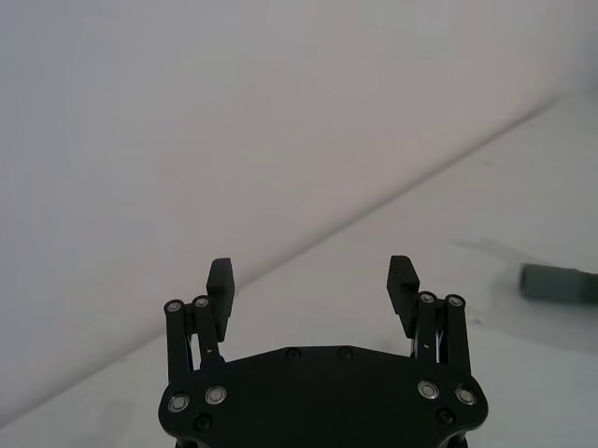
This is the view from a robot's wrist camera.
The spot at (77, 184) is at a depth of 253 mm.
The distance between the lens and the spot at (548, 275) is 327 mm.
From the lens, the spot at (16, 331) is about 263 mm away.
From the viewpoint of this photo, the spot at (211, 179) is 325 mm away.
Seen from the camera, the spot at (102, 163) lies at a depth of 259 mm.
